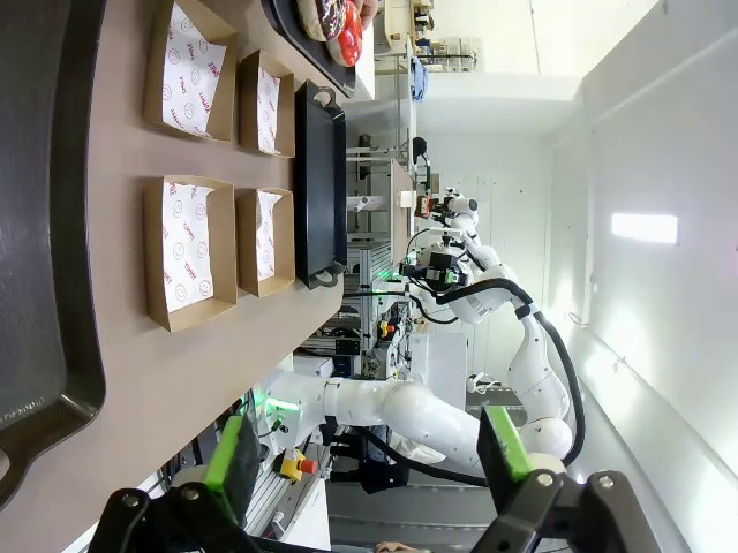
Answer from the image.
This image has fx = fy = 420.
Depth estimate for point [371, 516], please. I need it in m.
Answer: Roughly 3.514 m.
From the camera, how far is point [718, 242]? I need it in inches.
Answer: Depth: 68.2 in.
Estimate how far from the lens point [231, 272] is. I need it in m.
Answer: 0.470 m.
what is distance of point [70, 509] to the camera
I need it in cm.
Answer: Its depth is about 23.1 cm.
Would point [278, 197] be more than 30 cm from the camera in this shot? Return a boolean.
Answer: true
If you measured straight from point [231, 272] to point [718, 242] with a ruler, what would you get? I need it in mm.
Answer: It's about 2476 mm.
